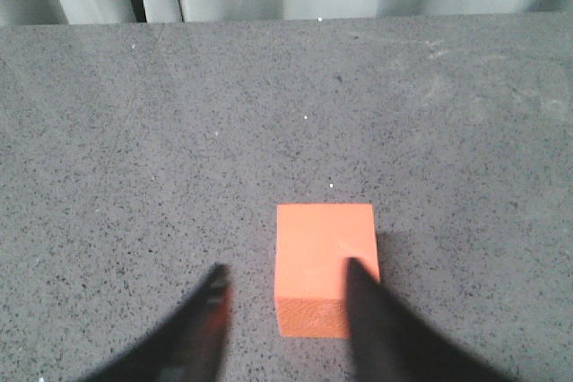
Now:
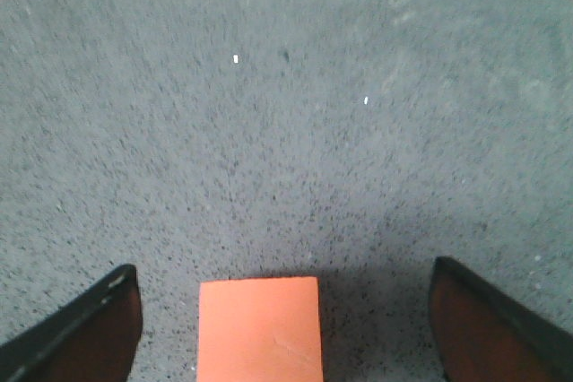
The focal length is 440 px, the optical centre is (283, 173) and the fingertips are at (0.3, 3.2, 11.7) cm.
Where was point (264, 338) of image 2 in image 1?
[329, 244]
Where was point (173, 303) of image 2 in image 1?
[244, 251]
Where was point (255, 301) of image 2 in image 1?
[322, 219]
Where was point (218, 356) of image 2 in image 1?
[292, 254]
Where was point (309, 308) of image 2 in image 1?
[367, 225]
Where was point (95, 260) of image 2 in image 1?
[180, 218]
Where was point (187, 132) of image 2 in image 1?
[258, 130]
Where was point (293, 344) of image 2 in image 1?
[353, 248]
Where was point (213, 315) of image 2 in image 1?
[289, 227]
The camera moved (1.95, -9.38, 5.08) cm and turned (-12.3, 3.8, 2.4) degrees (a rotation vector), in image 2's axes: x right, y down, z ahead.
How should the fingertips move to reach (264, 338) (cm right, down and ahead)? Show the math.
In image 1: (329, 244)
Lens distortion: small
With the camera's turn undone = (329, 244) rotated by (12.3, -3.8, -2.4) degrees = (300, 147)
Shift in y = 147 − 338 = -191 px
Pixels from centre = 147 − 173 = -26 px
Depth = (focal length × move down − pixels from centre × move ahead) ÷ shift = (440 × (-9.38) − (-26) × 5.08) ÷ (-191) = (-4127.2 − (-132.08)) ÷ (-191) = -3995.12 ÷ (-191) = 20.9 cm
Right of the camera = (x − centre x) × depth ÷ focal length = (264 − 283) × 20.9 ÷ 440 = -0.9 cm
Down from the camera = (y − centre y) × depth ÷ focal length = (338 − 173) × 20.9 ÷ 440 = 7.8 cm
Offset = (right, down, depth) − fingertips = (-0.9, 7.8, 20.9) − (0.3, 3.2, 11.7) = (-1.2, 4.6, 9.2) cm
Would closing now pinch that exact spot? no
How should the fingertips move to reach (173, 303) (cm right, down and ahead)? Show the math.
In image 1: (244, 251)
Lens distortion: small
With the camera's turn undone = (244, 251) rotated by (12.3, -3.8, -2.4) degrees = (216, 158)
Shift in y = 158 − 303 = -145 px
Pixels from centre = 158 − 173 = -15 px
Depth = (focal length × move down − pixels from centre × move ahead) ÷ shift = (440 × (-9.38) − (-15) × 5.08) ÷ (-145) = (-4127.2 − (-76.2)) ÷ (-145) = -4051 ÷ (-145) = 27.9 cm
Right of the camera = (x − centre x) × depth ÷ focal length = (173 − 283) × 27.9 ÷ 440 = -7.0 cm
Down from the camera = (y − centre y) × depth ÷ focal length = (303 − 173) × 27.9 ÷ 440 = 8.2 cm
Offset = (right, down, depth) − fingertips = (-7.0, 8.2, 27.9) − (0.3, 3.2, 11.7) = (-7.3, 5.0, 16.2) cm
Would closing now pinch that exact spot? no
